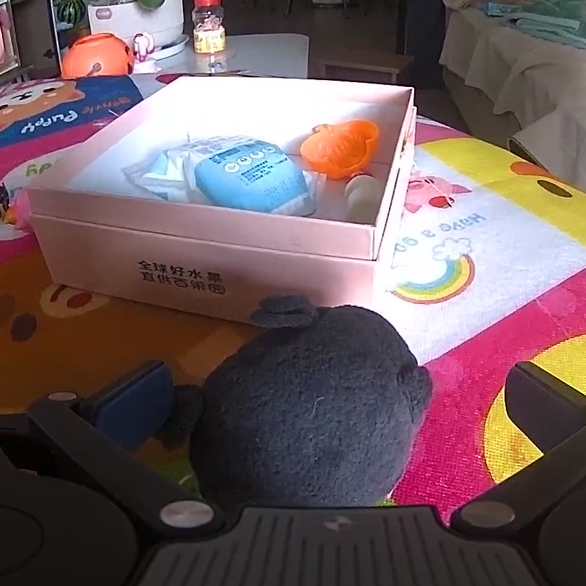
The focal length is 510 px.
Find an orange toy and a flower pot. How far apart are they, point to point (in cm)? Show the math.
Orange toy: pixel (338, 147), depth ≈ 37.7 cm
Flower pot: pixel (136, 17), depth ≈ 107.5 cm
Offset across the image ≈ 67.3 cm
Depth offset = 107.5 − 37.7 = 69.8 cm
Distance = √(offset across the image² + depth offset²) = √(67.3² + 69.8²) = 97.0 cm
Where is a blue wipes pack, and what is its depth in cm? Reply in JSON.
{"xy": [256, 181], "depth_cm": 30.4}
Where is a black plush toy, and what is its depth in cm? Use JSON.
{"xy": [311, 418], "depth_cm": 12.3}
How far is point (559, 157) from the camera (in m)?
0.850
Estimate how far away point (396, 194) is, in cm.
27.4
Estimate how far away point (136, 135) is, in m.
0.343
